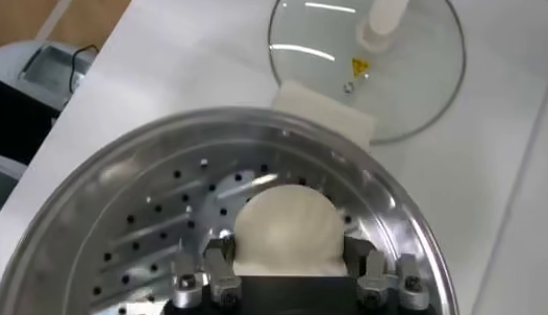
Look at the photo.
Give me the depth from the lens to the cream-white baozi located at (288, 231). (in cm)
It's about 21.7 centimeters away.
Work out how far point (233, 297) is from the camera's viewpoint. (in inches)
About 5.5 inches.
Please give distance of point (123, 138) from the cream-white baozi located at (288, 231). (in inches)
Around 5.0 inches, point to point.
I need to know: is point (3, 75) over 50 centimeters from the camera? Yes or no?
yes
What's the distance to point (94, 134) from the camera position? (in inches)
Around 17.8 inches.
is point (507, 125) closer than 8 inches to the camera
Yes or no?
no
